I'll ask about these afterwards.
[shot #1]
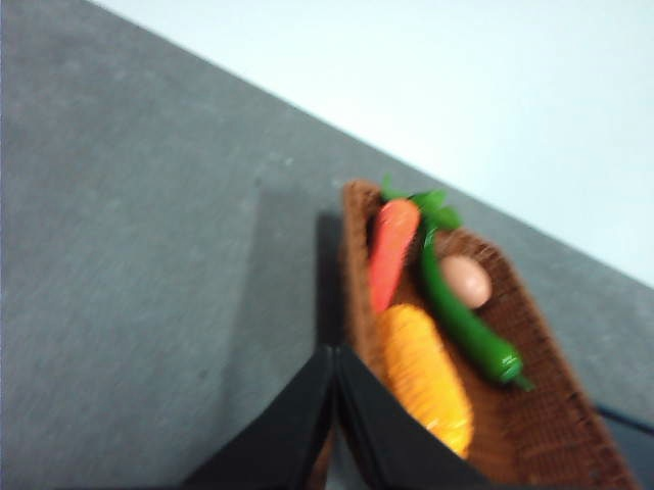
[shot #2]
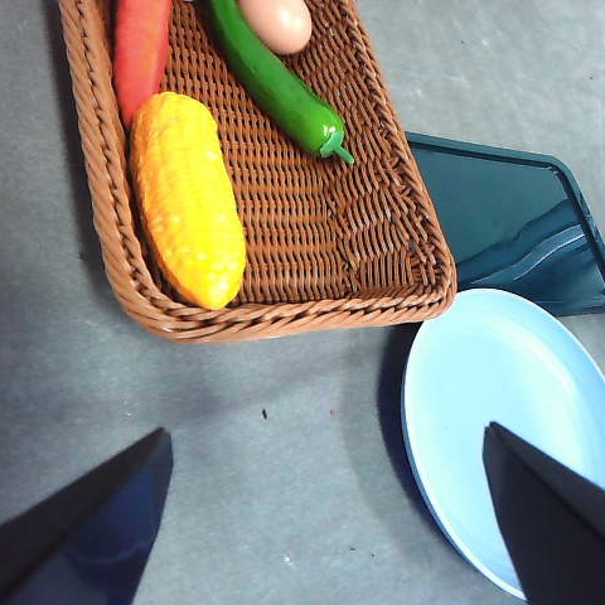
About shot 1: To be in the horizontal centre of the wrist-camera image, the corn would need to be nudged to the left.
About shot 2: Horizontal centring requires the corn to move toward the right.
